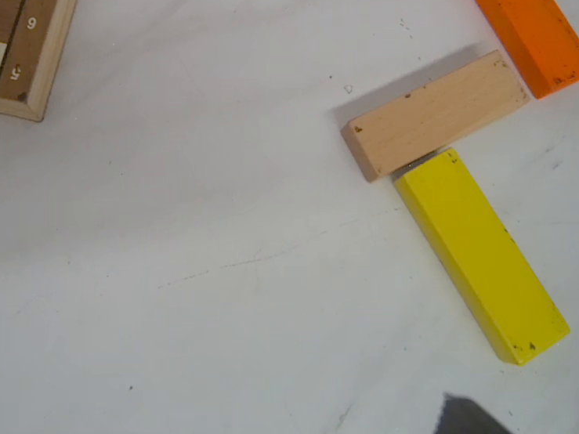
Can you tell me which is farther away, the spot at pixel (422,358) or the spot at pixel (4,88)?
The spot at pixel (422,358).
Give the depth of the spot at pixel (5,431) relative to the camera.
22.8 cm.
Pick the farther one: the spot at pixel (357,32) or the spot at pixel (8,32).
The spot at pixel (357,32).
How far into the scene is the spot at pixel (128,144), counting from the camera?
25.6 cm.
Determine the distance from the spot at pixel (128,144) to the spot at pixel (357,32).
13.6 cm.
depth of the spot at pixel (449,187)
26.9 cm.
